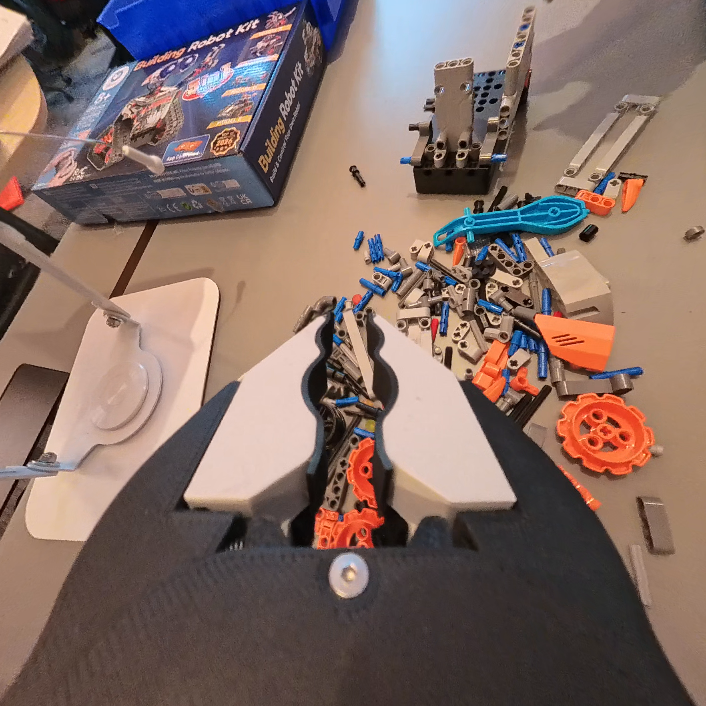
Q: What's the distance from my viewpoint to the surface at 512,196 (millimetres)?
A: 235 mm
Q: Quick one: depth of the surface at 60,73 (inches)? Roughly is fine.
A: 112 in
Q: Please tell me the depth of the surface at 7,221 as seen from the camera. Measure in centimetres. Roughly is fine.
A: 97 cm
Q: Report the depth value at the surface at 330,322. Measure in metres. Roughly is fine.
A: 0.13 m
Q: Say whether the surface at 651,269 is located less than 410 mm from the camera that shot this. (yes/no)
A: yes
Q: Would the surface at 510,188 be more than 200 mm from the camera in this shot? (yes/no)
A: yes
